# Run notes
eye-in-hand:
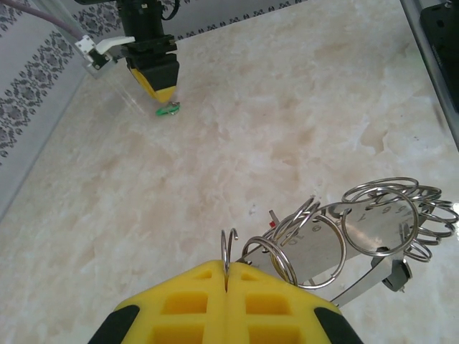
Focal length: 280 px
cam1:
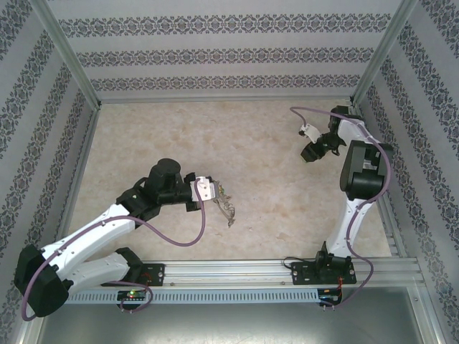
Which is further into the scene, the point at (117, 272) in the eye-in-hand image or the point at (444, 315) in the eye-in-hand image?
The point at (117, 272) in the eye-in-hand image.

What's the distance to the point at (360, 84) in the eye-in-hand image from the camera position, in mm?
About 377 mm.

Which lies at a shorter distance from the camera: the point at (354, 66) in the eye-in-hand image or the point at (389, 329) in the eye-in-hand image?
The point at (389, 329) in the eye-in-hand image.

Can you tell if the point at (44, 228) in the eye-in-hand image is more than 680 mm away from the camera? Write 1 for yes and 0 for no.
0

